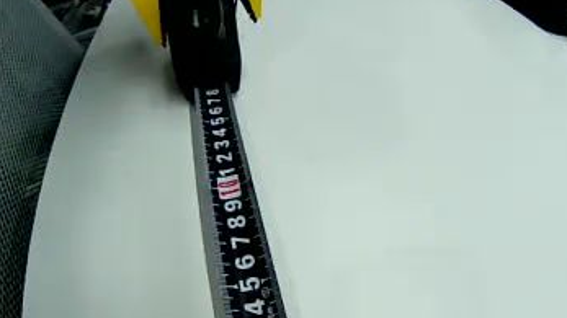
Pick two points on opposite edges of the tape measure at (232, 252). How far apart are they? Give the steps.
Actual size: about 2.7 cm
Opposite edges: (208, 259), (267, 244)
Apparent size = sqrt((267 - 208)^2 + (259 - 244)^2) = 61 px
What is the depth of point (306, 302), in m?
0.143
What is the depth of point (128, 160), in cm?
19.5
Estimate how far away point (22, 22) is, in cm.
21.6
